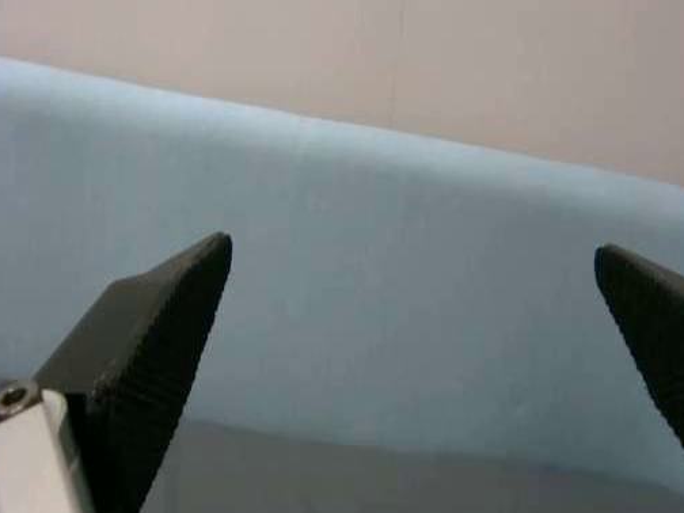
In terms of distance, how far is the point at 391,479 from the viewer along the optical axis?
1.355 ft

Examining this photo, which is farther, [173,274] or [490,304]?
[490,304]

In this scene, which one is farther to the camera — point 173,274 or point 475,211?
point 475,211

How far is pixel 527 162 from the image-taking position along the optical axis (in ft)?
1.249

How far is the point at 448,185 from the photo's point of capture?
0.365m

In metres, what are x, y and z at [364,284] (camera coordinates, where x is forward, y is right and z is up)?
(0.388, 0.020, -0.018)

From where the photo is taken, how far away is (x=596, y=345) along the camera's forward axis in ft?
1.268

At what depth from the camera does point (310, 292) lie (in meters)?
0.392

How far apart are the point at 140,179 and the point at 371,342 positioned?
223 mm

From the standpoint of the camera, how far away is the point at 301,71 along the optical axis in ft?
1.580

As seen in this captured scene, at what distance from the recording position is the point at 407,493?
16.07 inches

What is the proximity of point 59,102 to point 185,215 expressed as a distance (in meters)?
0.121

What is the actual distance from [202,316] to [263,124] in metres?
0.281

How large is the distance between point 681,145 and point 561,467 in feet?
1.027

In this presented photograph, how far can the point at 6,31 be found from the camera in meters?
0.501

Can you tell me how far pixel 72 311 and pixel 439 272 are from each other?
32.7cm

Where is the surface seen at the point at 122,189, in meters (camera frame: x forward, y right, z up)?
(0.383, -0.184, 0.043)

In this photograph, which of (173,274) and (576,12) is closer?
(173,274)

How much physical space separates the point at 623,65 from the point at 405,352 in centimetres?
34.2

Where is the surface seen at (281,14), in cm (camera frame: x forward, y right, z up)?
(47.0, -6.4, 19.2)

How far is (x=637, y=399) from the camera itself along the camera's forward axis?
39.7 centimetres
